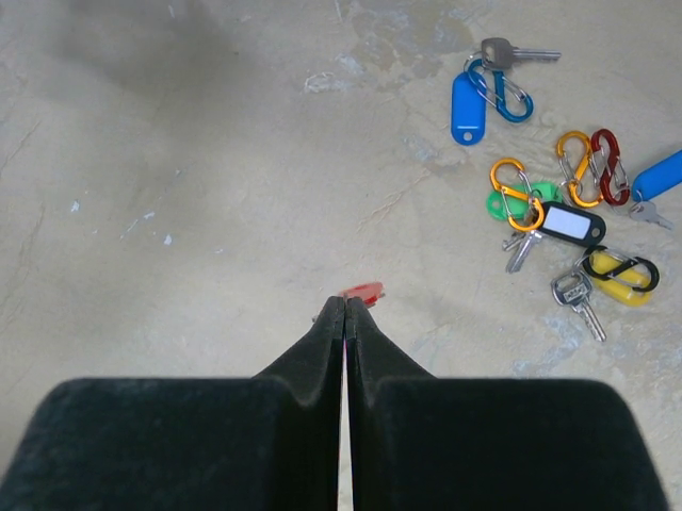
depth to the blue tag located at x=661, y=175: 0.265 m
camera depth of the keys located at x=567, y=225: 0.272 m
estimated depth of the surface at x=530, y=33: 0.275 m
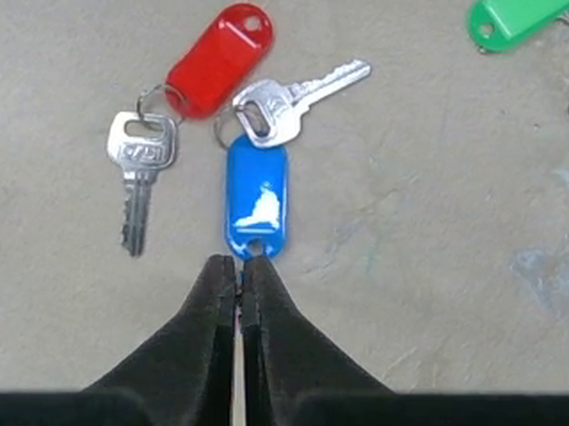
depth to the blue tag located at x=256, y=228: 0.252 m
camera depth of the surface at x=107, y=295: 0.257 m
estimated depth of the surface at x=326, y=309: 0.265 m
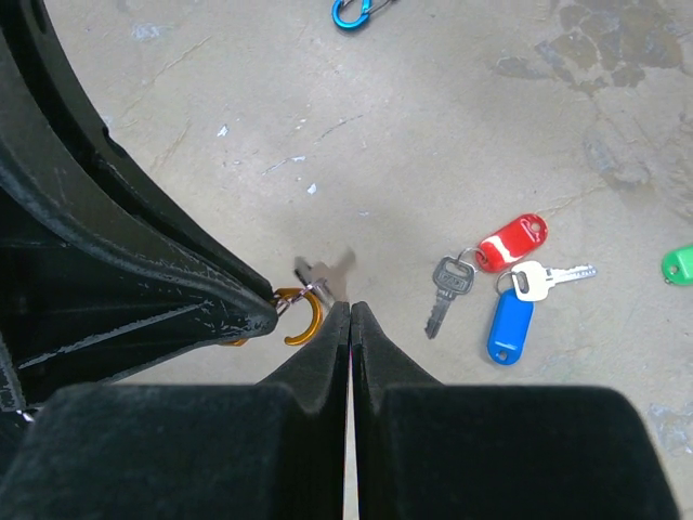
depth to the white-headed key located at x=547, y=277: 0.265 m
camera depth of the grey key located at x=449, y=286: 0.269 m
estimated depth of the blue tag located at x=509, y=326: 0.261 m
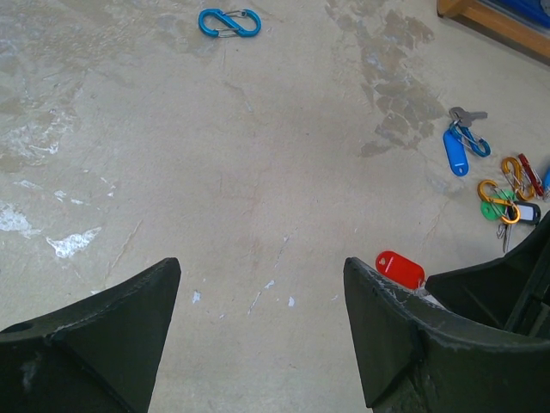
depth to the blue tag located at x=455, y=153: 0.331 m
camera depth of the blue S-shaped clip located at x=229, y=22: 0.268 m
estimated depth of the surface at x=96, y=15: 0.239 m
